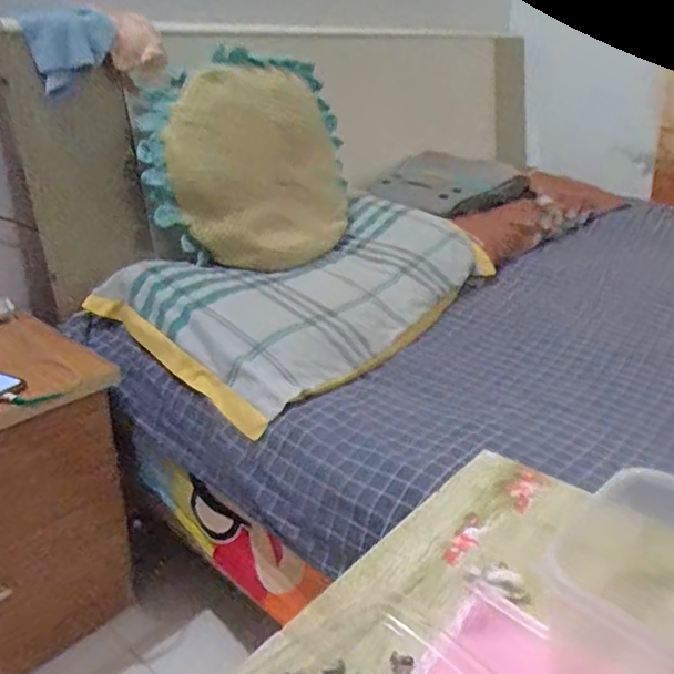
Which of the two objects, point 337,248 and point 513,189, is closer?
point 337,248

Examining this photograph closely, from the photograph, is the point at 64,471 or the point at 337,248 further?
the point at 337,248

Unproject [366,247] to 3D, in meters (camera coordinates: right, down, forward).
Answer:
(0.057, -0.172, 1.238)

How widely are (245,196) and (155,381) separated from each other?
0.36 metres

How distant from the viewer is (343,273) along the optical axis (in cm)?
113.9

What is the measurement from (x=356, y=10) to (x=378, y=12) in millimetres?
94

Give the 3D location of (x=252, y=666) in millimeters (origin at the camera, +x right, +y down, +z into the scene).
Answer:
(-56, 218, 425)

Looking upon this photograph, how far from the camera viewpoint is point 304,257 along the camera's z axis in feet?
3.69

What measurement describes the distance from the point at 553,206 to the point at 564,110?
2.983 feet

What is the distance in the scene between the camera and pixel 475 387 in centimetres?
95.5

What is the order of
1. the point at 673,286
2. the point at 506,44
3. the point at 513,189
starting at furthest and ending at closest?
the point at 506,44, the point at 513,189, the point at 673,286

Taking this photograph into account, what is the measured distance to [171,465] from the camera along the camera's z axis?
852 mm

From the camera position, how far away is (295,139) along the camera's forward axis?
133.2 centimetres

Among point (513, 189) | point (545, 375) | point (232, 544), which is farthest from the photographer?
point (513, 189)

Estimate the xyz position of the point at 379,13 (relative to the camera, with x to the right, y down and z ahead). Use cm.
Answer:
(14.1, -106.8, 212.0)

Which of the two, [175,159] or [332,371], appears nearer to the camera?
[332,371]

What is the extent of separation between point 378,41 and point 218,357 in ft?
4.39

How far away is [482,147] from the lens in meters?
2.07

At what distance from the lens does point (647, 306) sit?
1228mm

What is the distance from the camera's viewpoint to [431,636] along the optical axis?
17.31 inches

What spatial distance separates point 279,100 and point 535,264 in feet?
2.15

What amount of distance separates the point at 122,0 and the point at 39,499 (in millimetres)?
1297

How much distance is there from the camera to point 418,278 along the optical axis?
3.897 feet
